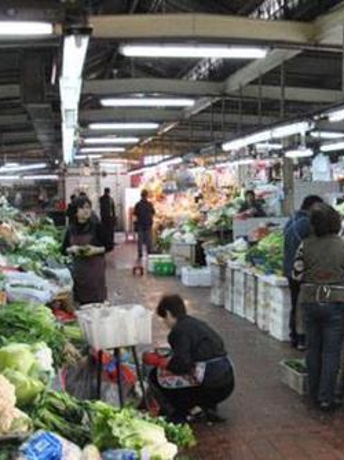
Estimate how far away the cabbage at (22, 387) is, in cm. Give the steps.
Edge pixels: (7, 368), (26, 405)
True size ≈ 18.6 cm
Size in pixels = √((26 − 7)² + (405 − 368)²) = 42 px
Focal length ≈ 710 px
Distance from the camera = focal length × true size / size in pixels = 710 × 18.6 / 42 = 314.4 cm
